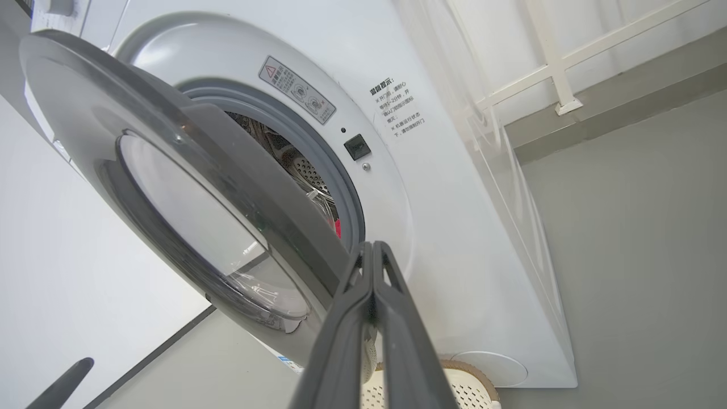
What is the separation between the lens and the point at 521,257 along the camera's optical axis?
0.293m

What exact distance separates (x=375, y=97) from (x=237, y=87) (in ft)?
0.534

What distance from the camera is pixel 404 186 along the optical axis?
28.4 centimetres

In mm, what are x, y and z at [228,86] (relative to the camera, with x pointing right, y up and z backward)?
(-147, 153, -304)

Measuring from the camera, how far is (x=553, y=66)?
91.3cm

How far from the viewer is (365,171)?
12.18 inches

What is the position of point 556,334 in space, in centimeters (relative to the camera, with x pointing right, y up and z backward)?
(24.1, -13.4, -33.6)

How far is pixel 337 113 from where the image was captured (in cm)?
28.0

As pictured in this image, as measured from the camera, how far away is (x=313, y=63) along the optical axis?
10.17 inches

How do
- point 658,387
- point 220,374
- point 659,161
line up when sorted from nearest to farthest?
point 658,387, point 659,161, point 220,374

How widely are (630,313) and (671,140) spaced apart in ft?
1.904

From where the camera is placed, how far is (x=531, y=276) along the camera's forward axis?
30.5 centimetres

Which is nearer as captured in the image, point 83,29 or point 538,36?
point 83,29

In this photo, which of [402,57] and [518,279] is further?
[518,279]

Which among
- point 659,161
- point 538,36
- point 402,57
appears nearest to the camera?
point 402,57

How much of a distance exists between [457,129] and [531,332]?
0.275 m

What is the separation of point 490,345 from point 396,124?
32.9 cm

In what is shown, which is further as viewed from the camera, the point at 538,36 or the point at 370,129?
the point at 538,36

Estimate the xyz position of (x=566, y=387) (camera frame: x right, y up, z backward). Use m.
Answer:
(0.297, -0.234, -0.388)

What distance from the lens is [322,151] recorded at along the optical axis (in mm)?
309

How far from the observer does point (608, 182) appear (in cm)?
71.5

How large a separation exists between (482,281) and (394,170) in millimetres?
165

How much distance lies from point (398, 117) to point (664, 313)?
1.764 feet
